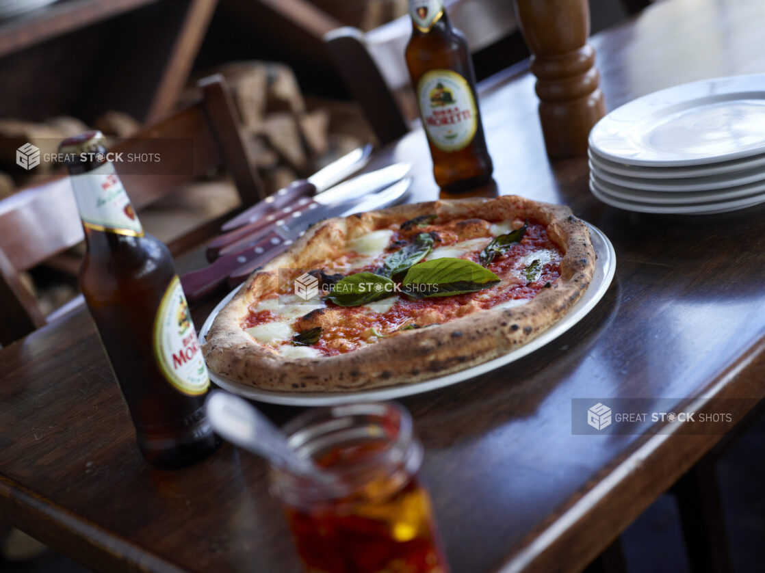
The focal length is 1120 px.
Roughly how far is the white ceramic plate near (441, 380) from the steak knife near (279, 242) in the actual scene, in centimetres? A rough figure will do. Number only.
34
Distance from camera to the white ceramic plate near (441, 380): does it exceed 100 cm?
No.
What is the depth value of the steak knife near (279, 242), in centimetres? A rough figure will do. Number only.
103
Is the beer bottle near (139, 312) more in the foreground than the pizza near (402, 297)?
Yes.
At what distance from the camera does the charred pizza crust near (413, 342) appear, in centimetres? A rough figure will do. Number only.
74
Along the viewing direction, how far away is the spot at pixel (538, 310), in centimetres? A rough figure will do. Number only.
75
